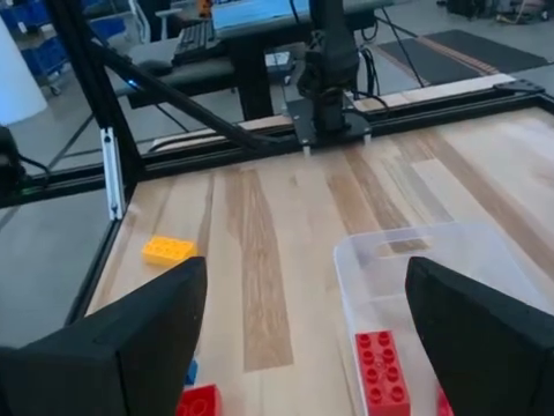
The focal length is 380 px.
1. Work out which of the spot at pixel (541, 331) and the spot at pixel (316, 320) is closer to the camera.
the spot at pixel (541, 331)
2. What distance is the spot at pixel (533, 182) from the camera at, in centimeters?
approx. 49.2 centimeters
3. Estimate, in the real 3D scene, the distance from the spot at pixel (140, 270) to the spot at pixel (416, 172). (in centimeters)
approx. 41.0 centimeters
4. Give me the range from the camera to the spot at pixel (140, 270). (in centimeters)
approx. 47.1 centimeters
